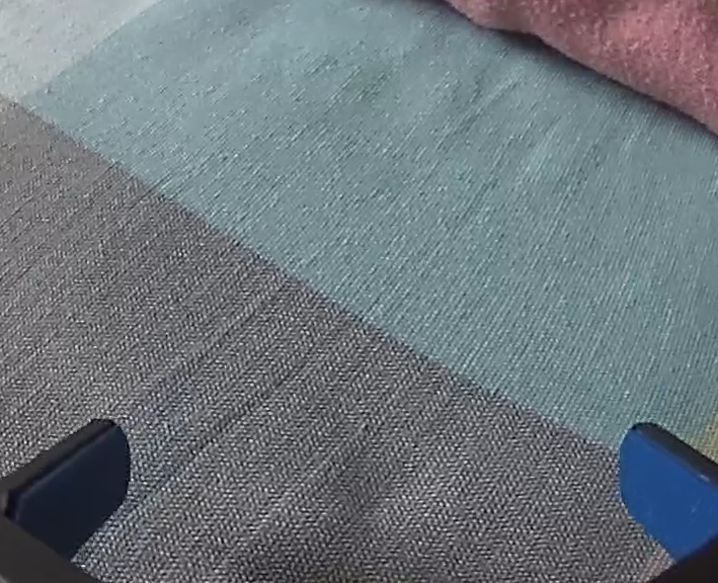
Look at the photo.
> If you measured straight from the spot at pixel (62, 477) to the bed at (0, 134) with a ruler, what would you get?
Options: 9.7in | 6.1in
6.1in
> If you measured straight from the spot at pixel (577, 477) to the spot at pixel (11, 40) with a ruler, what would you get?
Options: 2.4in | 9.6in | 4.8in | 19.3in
9.6in
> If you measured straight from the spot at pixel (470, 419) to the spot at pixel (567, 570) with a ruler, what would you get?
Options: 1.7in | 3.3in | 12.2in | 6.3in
1.7in
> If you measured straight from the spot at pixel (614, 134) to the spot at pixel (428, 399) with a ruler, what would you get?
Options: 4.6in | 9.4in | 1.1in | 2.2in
4.6in
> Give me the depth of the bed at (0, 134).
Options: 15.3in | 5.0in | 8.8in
8.8in
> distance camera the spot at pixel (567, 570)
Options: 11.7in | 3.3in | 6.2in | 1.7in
6.2in
